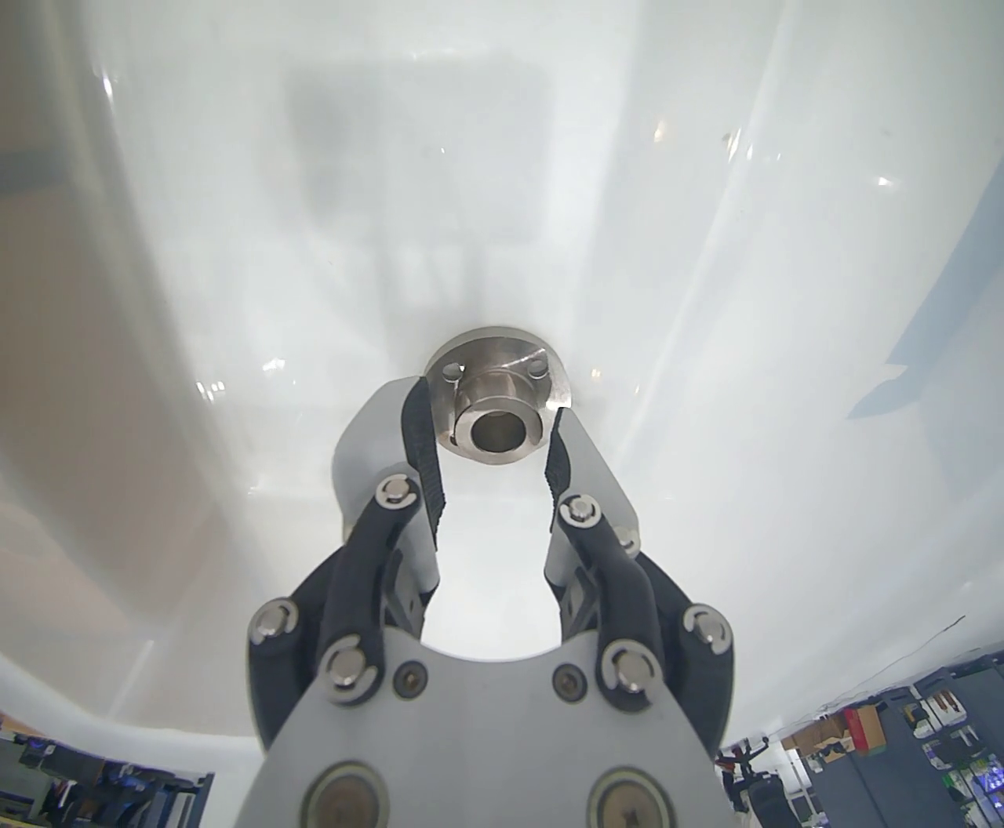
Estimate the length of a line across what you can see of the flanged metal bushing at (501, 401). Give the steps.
Real size ≈ 4.8 cm
Opposite edges: (489, 327), (511, 462)
Size in pixels = √((511 - 489)² + (462 - 327)²) = 137 px
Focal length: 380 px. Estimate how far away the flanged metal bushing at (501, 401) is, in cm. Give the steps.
Depth = focal length · real size / size in pixels = 380 · 4.8 / 137 = 13.3 cm
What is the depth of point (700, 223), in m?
0.114
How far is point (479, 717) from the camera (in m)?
0.054
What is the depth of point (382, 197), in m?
0.104
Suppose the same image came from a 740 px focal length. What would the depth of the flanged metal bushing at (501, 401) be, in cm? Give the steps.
Depth = focal length · real size / size in pixels = 740 · 4.8 / 137 = 25.9 cm
